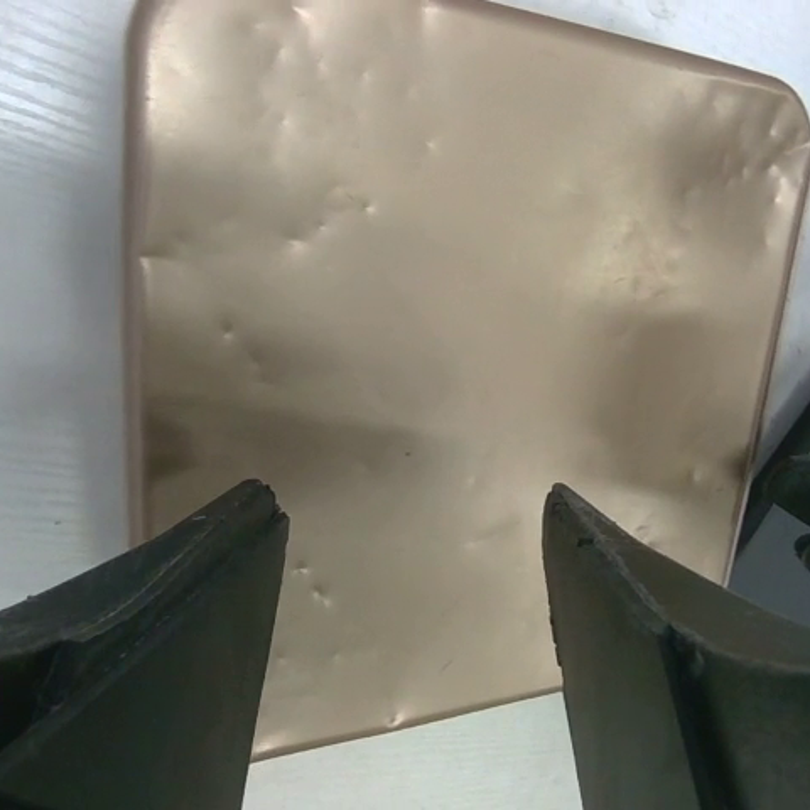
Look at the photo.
How far in front of the end effector tip, along its axis, is the square gold-brown metal tin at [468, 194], in cm? Digits only.
6.6
How far apart sideways are the gripper tips and the square gold-brown metal tin, and in what direction, in cm? Digits only. Count right as positive.
+1.3
